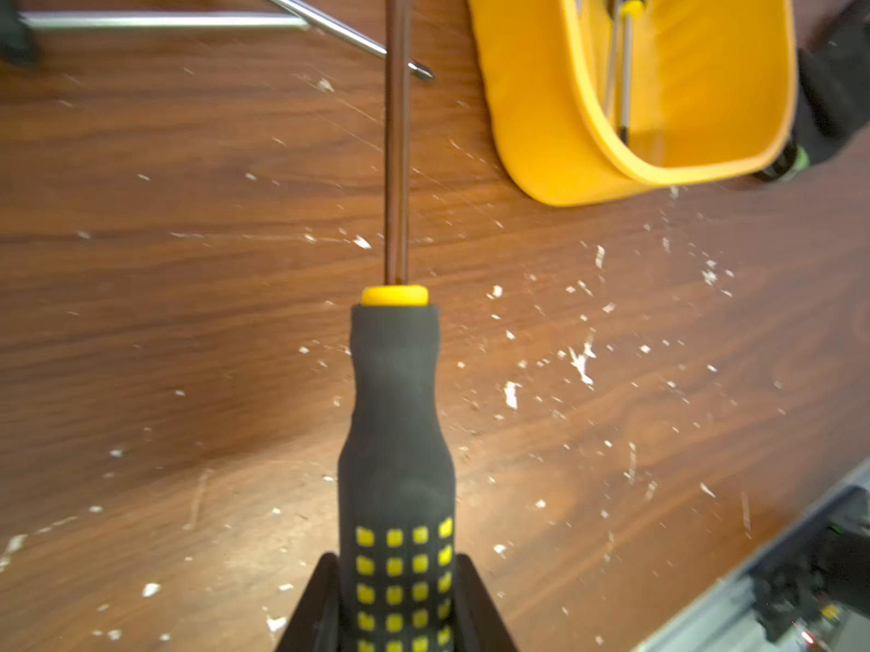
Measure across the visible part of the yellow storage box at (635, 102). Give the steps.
Real size ~ 16.5 cm
Edges: (488, 102), (794, 102)
Apparent size = 794 - 488 = 306 px
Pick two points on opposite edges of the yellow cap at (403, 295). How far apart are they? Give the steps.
Real size ~ 1.2 cm
Edges: (361, 295), (428, 295)
Apparent size = 428 - 361 = 67 px
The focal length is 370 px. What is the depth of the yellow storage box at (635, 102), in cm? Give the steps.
Distance = focal length * real size / apparent size = 370 * 16.5 / 306 = 20.0 cm
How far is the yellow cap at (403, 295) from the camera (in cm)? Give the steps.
Distance = focal length * real size / apparent size = 370 * 1.2 / 67 = 6.6 cm
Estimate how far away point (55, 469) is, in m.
0.133
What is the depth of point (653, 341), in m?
0.259
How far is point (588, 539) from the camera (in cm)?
23.7
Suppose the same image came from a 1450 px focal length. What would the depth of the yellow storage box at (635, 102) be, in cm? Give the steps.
Distance = focal length * real size / apparent size = 1450 * 16.5 / 306 = 78.2 cm
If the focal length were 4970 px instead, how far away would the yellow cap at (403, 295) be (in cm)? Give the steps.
Distance = focal length * real size / apparent size = 4970 * 1.2 / 67 = 89.0 cm
